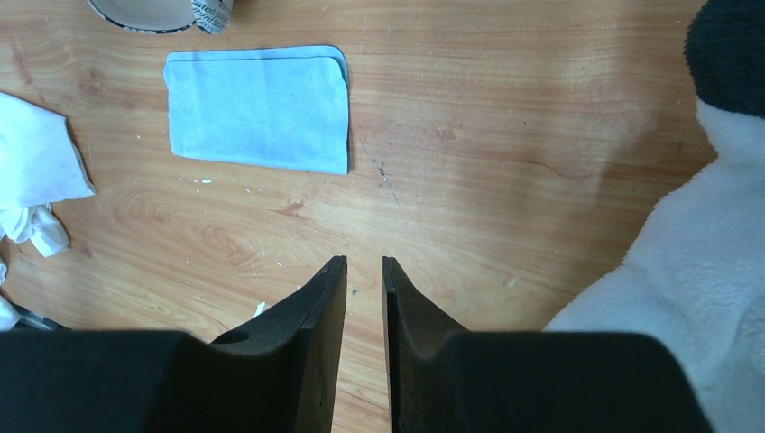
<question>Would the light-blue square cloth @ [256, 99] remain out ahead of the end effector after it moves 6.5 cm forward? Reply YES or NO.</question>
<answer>YES</answer>
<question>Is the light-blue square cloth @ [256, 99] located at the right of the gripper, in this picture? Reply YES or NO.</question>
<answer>NO</answer>
